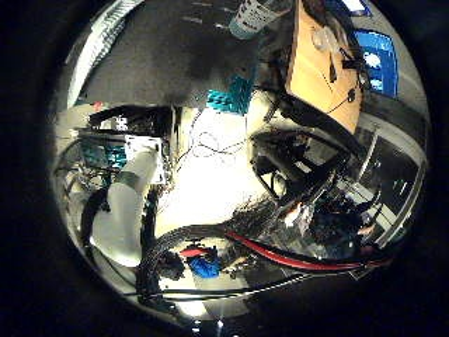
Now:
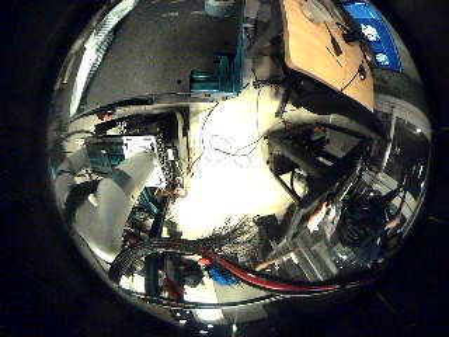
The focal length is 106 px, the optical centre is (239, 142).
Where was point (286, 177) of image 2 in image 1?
[267, 177]
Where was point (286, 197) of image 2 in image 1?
[266, 194]
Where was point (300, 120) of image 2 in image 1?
[286, 126]
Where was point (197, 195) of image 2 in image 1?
[184, 189]
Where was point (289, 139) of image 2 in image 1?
[273, 143]
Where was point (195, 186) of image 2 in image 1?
[182, 179]
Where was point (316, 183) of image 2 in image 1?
[294, 186]
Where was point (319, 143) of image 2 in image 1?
[300, 150]
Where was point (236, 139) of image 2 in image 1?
[224, 138]
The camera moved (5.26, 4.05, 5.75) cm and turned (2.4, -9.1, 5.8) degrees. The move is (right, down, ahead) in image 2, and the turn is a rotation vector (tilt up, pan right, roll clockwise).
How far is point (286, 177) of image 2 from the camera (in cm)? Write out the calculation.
Match in image 1: (267, 177)
Lens distortion: small
Without the rotation = (267, 177) rotated by (-2.4, 9.1, -5.8) degrees = (291, 180)
Parallax in x = 291 - 286 = 5 px, too small to triangulate
Depth ≈ 150.1 cm
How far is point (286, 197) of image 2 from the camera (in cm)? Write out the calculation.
Match in image 1: (266, 194)
Lens distortion: too large to triangulate
Depth ≈ 177.7 cm
